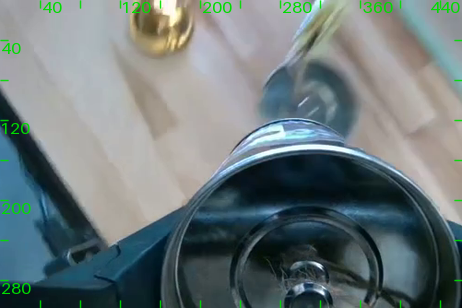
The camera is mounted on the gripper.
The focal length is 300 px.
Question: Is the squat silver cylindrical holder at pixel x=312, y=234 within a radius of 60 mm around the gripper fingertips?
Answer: yes

